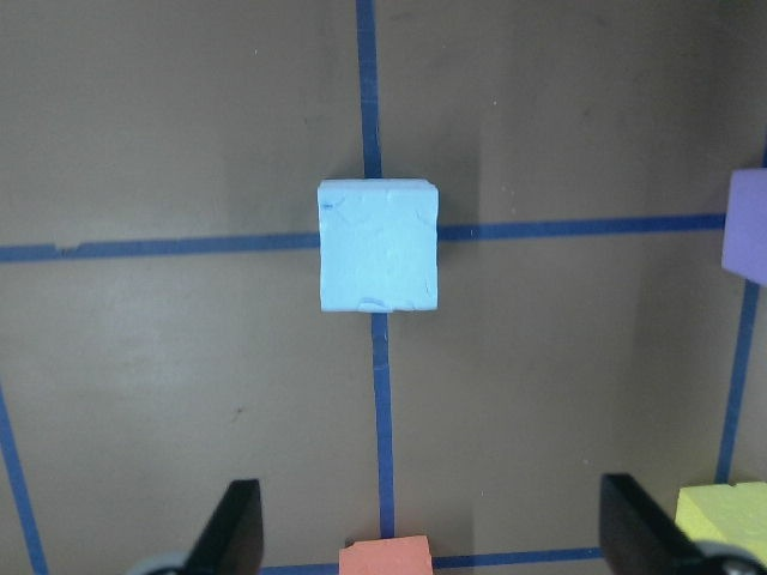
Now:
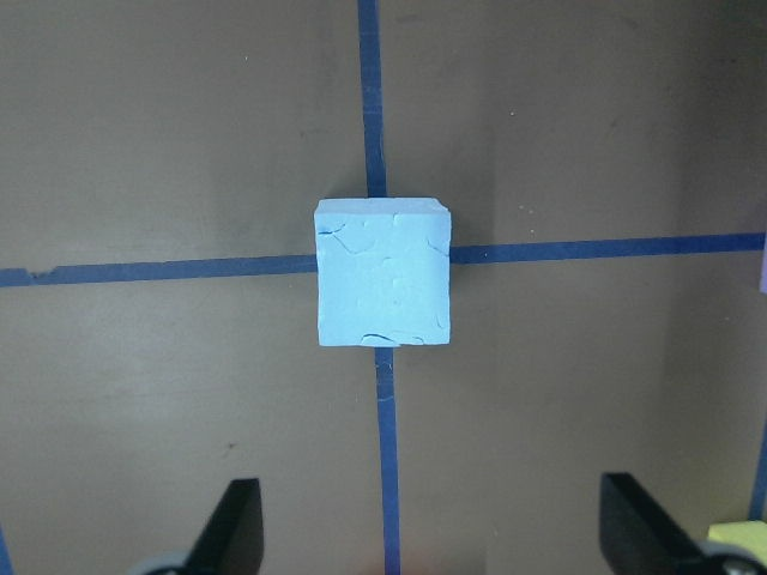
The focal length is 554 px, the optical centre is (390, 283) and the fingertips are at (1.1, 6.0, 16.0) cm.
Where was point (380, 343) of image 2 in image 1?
[376, 309]
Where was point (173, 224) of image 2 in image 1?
[189, 204]
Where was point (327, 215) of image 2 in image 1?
[329, 190]
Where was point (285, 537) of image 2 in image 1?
[289, 497]
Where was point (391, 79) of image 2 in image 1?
[386, 71]
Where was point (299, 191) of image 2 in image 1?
[303, 173]
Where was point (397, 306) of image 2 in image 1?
[391, 275]
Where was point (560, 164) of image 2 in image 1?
[538, 149]
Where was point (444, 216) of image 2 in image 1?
[432, 192]
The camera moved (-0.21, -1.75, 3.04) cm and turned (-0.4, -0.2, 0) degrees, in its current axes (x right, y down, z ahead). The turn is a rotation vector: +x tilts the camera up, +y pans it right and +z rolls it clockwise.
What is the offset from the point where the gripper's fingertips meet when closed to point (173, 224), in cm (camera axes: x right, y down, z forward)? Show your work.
Match in image 1: (189, 204)
Lens distortion: small
Without the rotation = (189, 204) rotated by (0.4, 0.2, 0) degrees = (191, 200)
Shift in y = 200 − 224 = -24 px
Pixels from centre = 200 − 283 = -83 px
Depth = (focal length × move down − pixels from centre × move ahead) ÷ shift = (554 × (-1.75) − (-83) × 3.04) ÷ (-24) = (-969.5 − (-252.32)) ÷ (-24) = -717.18 ÷ (-24) = 29.9 cm
Right of the camera = (x − centre x) × depth ÷ focal length = (173 − 390) × 29.9 ÷ 554 = -11.7 cm
Down from the camera = (y − centre y) × depth ÷ focal length = (224 − 283) × 29.9 ÷ 554 = -3.2 cm
From the fingertips = (right, down, depth) − fingertips = (-11.7, -3.2, 29.9) − (1.1, 6.0, 16.0) = (-12.8, -9.2, 13.9) cm
Would the fingertips close on that exact spot? no
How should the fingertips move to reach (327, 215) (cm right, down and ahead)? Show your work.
Match in image 1: (329, 190)
Lens distortion: small
Without the rotation = (329, 190) rotated by (0.4, 0.2, 0) degrees = (331, 186)
Shift in y = 186 − 215 = -29 px
Pixels from centre = 186 − 283 = -97 px
Depth = (focal length × move down − pixels from centre × move ahead) ÷ shift = (554 × (-1.75) − (-97) × 3.04) ÷ (-29) = (-969.5 − (-294.88)) ÷ (-29) = -674.62 ÷ (-29) = 23.3 cm
Right of the camera = (x − centre x) × depth ÷ focal length = (327 − 390) × 23.3 ÷ 554 = -2.6 cm
Down from the camera = (y − centre y) × depth ÷ focal length = (215 − 283) × 23.3 ÷ 554 = -2.9 cm
From the fingertips = (right, down, depth) − fingertips = (-2.6, -2.9, 23.3) − (1.1, 6.0, 16.0) = (-3.7, -8.9, 7.3) cm
Would the fingertips close on that exact spot? no
